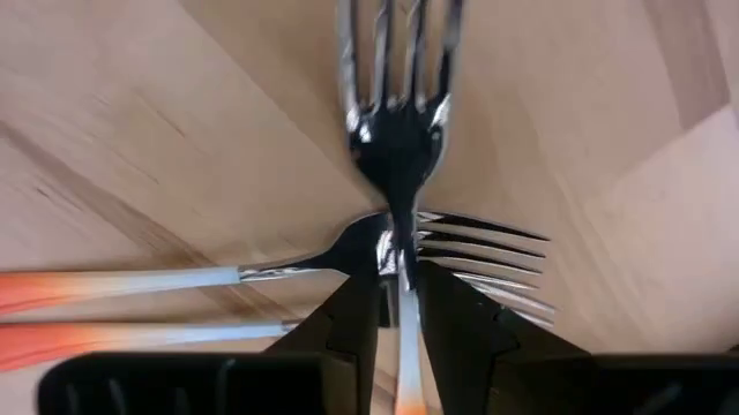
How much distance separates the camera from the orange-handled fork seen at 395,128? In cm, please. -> 8.4 centimetres
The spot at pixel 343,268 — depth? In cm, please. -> 10.0 centimetres
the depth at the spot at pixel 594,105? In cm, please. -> 9.5 centimetres
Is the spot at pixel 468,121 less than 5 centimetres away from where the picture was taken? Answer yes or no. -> No
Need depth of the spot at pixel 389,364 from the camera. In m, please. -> 0.124 metres
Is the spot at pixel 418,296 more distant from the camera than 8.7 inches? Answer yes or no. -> No
